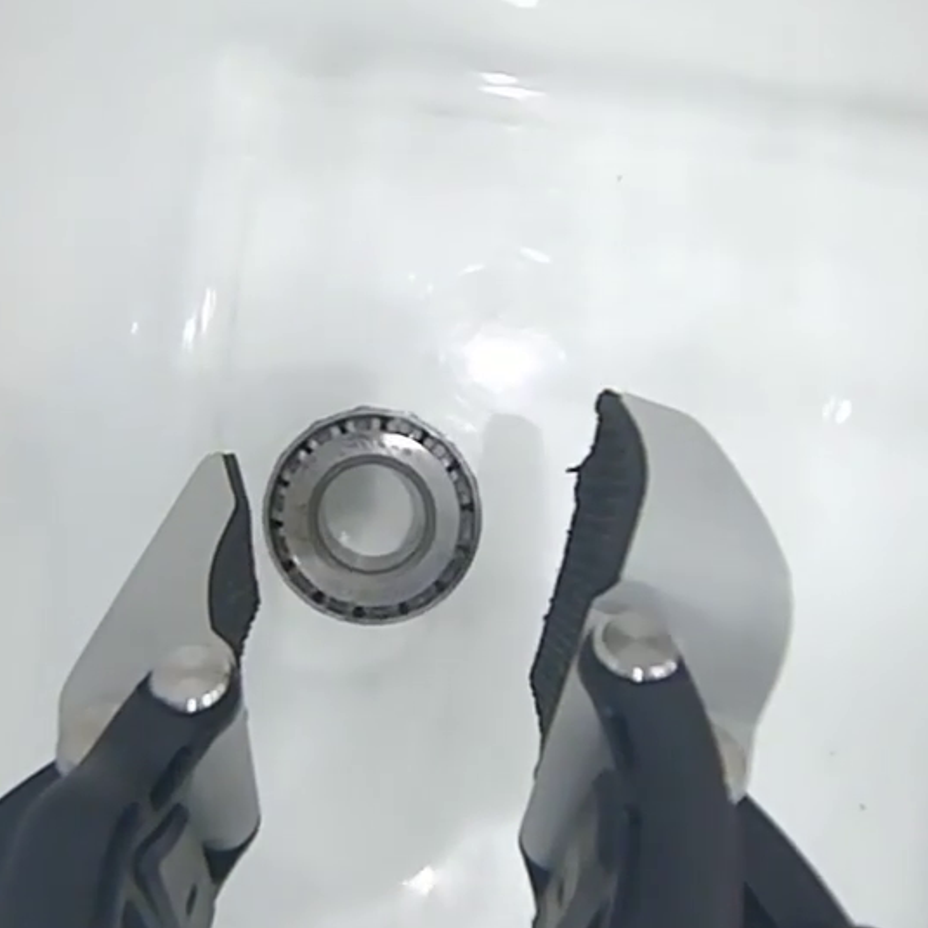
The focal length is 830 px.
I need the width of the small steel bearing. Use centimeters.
3.7 centimeters.
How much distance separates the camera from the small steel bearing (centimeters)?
14.5 centimeters.
